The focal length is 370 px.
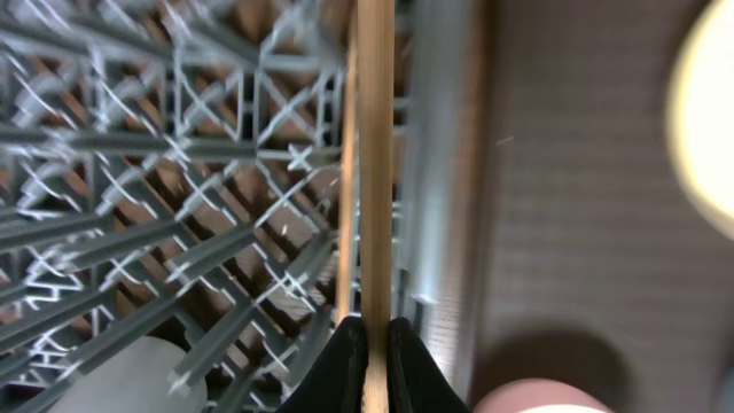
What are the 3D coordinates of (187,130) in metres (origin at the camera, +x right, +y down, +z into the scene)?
(-0.114, -0.048, 0.232)

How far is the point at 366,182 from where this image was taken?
0.260ft

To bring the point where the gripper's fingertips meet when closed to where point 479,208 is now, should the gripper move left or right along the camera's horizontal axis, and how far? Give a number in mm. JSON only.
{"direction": "right", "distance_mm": 71}

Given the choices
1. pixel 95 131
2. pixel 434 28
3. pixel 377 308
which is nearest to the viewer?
pixel 377 308

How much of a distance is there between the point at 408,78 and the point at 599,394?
0.244 metres

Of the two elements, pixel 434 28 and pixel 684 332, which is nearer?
pixel 434 28

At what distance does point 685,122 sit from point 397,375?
0.809ft

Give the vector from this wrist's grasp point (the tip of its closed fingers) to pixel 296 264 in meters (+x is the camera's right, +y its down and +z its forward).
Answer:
(-0.047, 0.004, 0.147)

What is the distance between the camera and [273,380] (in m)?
0.257

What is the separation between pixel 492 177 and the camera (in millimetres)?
233

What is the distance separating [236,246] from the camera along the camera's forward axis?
0.242 metres

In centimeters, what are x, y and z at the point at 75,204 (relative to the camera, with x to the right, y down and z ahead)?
(-19.1, -0.2, 23.9)

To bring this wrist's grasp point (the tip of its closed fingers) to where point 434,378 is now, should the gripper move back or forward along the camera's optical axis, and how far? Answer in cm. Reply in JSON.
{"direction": "back", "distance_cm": 3.2}

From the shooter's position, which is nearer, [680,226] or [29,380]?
[680,226]

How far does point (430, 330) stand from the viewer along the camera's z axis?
0.251 metres

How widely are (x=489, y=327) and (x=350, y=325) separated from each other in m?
0.189

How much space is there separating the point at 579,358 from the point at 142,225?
30.0cm

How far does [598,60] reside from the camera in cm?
21.8

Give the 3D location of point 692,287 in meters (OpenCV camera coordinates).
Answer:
(0.205, 0.051, 0.235)

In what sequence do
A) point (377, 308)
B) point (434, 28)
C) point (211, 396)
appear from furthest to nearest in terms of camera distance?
point (211, 396) > point (434, 28) > point (377, 308)

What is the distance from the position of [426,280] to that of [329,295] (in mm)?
115

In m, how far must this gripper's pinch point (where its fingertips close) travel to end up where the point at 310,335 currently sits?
0.167

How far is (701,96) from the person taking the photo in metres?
0.211

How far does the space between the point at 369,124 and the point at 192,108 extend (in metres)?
0.192

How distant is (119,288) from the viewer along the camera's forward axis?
0.260m

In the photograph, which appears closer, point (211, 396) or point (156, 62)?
point (156, 62)

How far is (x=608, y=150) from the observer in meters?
0.226
